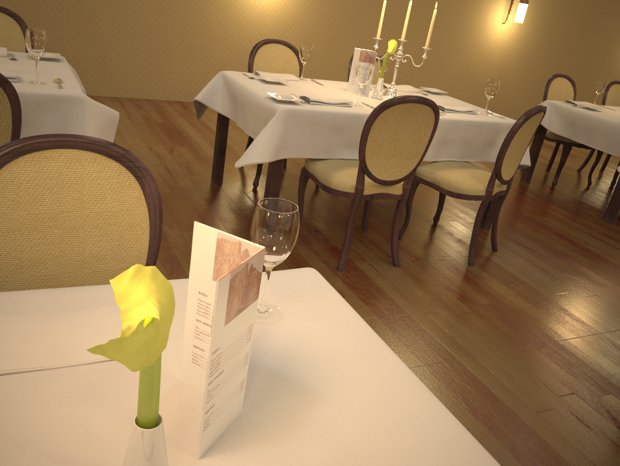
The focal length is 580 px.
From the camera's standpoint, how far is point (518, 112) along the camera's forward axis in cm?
835

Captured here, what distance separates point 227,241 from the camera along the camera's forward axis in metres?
0.78

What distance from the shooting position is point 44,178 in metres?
1.29

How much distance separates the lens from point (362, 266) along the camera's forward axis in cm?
315

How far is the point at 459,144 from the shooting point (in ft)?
11.6

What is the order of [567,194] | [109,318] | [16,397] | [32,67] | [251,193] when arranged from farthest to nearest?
[567,194] > [251,193] > [32,67] > [109,318] > [16,397]

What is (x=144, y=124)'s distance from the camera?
16.6 ft

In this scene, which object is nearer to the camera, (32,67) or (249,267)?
(249,267)

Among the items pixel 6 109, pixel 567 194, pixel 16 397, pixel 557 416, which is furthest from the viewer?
pixel 567 194

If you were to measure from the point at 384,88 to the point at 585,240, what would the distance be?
1.80 m

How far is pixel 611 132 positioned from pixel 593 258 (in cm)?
126

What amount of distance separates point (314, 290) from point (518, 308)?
2.07 meters

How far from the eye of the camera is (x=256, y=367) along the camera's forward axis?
0.97m

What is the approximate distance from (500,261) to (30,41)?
109 inches

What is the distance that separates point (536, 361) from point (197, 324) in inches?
83.2

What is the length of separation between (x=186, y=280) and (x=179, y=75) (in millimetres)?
5240

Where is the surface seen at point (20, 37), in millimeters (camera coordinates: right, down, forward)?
(-1722, -1161, 3407)

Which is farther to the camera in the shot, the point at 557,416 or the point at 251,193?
the point at 251,193

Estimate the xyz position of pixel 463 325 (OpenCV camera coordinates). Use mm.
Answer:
(730, 437, 2746)

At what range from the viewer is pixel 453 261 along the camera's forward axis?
341 cm

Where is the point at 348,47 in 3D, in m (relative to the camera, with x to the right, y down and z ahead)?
(0.45, -2.16, 6.73)

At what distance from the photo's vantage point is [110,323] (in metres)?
0.98

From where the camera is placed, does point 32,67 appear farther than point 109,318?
Yes
